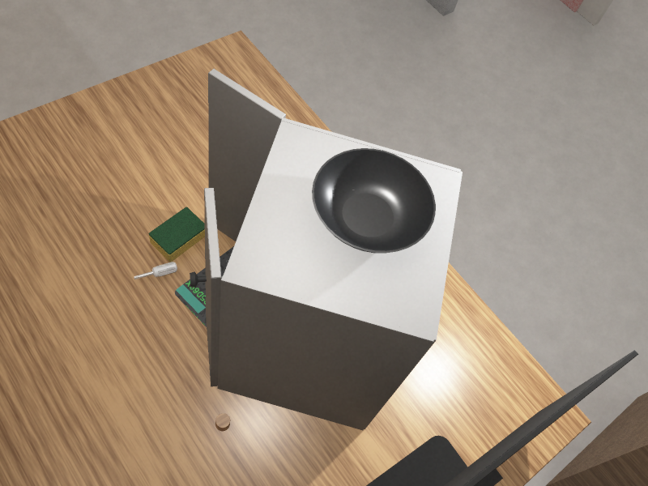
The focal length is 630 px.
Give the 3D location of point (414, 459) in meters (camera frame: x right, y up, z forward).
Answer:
(0.177, -0.424, 1.239)

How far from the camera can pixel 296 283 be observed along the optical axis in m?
0.877

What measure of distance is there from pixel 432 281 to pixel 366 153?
21.7cm

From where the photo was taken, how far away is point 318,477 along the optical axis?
1.205 m

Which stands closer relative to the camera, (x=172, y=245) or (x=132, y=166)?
(x=172, y=245)

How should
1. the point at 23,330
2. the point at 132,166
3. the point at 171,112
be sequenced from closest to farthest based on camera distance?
the point at 23,330
the point at 132,166
the point at 171,112

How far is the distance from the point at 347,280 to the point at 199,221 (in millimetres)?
607

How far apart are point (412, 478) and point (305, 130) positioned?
694 mm

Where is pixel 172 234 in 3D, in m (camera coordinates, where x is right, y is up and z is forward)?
(-0.330, 0.018, 1.378)

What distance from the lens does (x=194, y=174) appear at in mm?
1516

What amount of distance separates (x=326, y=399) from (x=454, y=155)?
1896 millimetres

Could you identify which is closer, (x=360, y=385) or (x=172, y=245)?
(x=360, y=385)

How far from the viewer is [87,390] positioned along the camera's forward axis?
122.1 centimetres

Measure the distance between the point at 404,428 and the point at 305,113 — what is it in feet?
2.760

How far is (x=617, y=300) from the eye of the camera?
2569mm

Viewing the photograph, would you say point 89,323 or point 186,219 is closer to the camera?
point 89,323

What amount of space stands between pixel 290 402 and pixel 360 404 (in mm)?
157

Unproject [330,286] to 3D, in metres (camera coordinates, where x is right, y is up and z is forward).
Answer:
(0.008, -0.060, 0.882)

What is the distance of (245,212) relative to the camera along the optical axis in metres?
1.314

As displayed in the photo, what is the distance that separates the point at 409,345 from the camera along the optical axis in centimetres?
89.1

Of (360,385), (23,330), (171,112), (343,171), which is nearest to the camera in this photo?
(343,171)

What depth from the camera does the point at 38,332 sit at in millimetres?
1264

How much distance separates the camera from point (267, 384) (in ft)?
3.834
